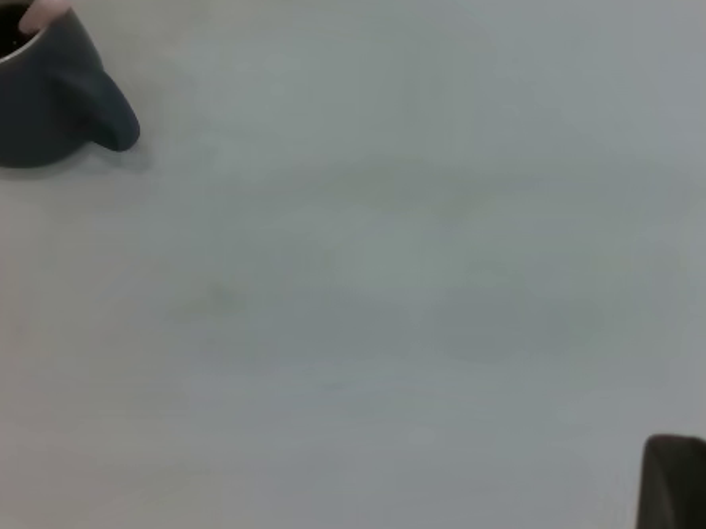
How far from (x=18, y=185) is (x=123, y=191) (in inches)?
2.37

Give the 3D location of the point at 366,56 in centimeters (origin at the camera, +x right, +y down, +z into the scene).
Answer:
(0.9, -13.3, 61.1)

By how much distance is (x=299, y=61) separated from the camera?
0.61 metres

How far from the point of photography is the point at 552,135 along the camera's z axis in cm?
58.2

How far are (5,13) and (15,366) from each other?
199mm

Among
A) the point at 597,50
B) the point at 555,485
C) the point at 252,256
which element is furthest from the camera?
the point at 597,50

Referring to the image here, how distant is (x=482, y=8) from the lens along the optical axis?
0.63 m

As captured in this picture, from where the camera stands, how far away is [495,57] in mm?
611

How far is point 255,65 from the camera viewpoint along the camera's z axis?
60.8cm

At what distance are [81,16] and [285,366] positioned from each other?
27.7 centimetres

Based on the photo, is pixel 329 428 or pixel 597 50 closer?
pixel 329 428

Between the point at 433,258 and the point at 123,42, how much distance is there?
9.72 inches

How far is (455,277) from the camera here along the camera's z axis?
53.7 centimetres

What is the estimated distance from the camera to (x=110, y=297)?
0.53 m

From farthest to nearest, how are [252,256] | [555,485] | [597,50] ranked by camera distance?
[597,50]
[252,256]
[555,485]

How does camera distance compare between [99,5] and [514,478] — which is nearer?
[514,478]

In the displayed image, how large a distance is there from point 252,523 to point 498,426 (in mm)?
132

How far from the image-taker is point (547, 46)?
2.016ft

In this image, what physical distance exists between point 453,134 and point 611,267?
0.12m

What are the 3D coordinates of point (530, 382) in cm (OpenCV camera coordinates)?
(9.3, 6.2, 50.8)

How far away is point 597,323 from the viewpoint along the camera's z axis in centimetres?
52.3

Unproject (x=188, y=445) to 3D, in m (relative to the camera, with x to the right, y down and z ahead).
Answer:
(-0.082, 0.091, 0.493)
